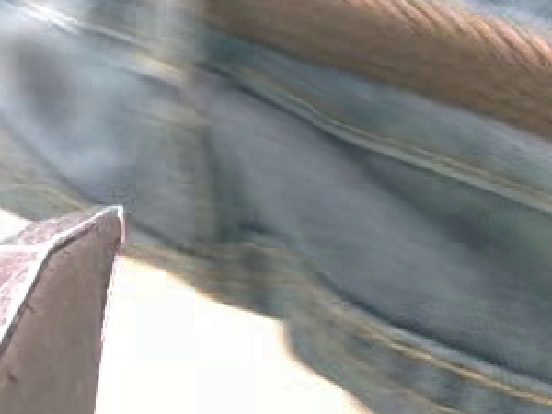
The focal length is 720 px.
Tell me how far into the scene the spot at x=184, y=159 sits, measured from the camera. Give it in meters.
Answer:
around 0.168m
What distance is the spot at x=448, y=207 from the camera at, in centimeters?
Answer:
around 16.2cm
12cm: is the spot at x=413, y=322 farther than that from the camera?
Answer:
yes
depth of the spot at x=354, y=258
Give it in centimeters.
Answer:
around 16.4cm
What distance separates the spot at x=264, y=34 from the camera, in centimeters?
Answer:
around 17.9cm
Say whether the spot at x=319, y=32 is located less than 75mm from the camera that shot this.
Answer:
no
